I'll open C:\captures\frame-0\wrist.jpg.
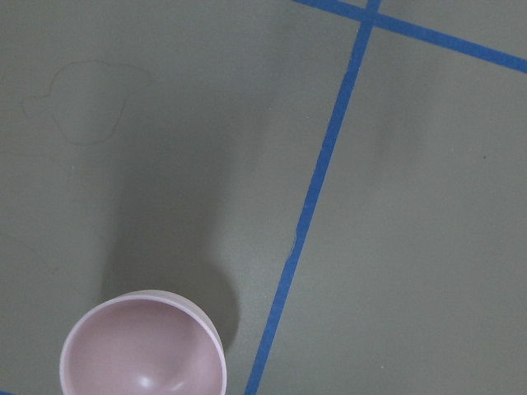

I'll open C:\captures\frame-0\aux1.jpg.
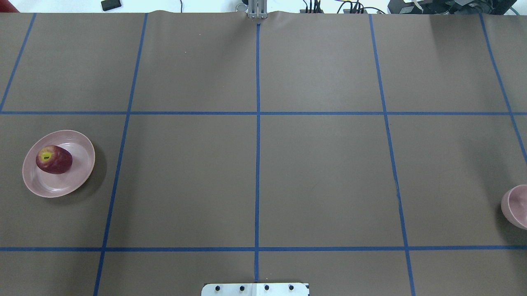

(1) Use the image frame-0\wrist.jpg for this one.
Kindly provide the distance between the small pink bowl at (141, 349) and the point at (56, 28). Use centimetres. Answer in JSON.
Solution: {"value_cm": 27.3}
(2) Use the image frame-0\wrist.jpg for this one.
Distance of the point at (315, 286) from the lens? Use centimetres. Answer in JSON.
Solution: {"value_cm": 32.5}
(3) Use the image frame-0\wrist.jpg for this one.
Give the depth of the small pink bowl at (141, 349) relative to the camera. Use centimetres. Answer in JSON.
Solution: {"value_cm": 32.3}
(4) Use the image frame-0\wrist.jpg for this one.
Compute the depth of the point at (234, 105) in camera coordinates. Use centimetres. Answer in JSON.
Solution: {"value_cm": 31.0}
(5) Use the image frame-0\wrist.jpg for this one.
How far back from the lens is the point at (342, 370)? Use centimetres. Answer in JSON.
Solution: {"value_cm": 33.3}
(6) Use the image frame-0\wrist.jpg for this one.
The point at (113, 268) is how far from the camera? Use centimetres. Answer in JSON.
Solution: {"value_cm": 32.4}
